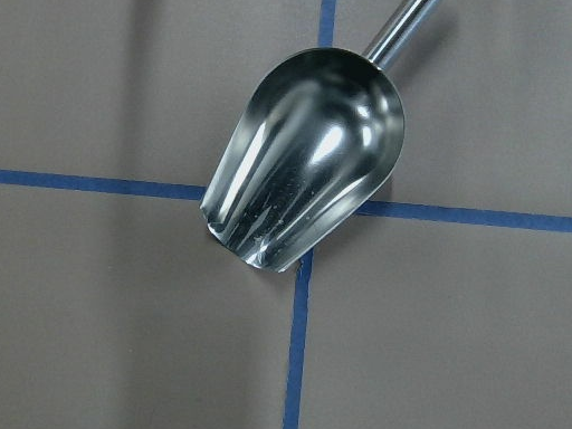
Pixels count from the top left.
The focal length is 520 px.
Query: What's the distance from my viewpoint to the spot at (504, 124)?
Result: Roughly 350 mm.
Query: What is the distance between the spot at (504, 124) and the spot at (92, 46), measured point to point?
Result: Roughly 291 mm.
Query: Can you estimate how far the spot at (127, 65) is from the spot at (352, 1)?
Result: Roughly 164 mm.
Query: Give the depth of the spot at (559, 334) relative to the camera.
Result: Roughly 343 mm.
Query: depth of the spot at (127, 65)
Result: Roughly 360 mm.
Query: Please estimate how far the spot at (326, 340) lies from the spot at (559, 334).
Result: Roughly 149 mm.
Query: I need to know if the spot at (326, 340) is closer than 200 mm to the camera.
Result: No.
